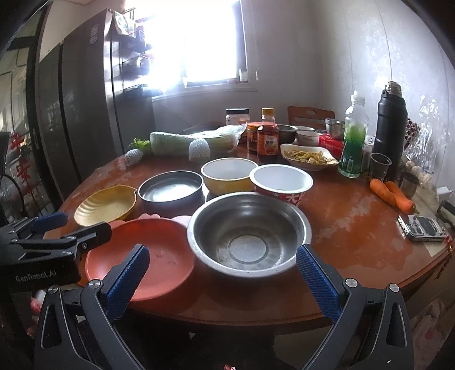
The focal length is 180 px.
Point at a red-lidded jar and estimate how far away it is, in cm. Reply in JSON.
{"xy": [267, 133], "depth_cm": 44.7}
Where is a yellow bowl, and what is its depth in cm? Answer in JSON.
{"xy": [233, 181], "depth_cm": 29.4}
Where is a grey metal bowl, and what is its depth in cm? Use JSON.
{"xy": [247, 234], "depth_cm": 24.5}
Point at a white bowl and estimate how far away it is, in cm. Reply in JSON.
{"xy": [285, 147], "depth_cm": 51.2}
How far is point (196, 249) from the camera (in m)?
0.172
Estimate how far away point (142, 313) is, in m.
0.147
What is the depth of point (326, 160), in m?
0.442
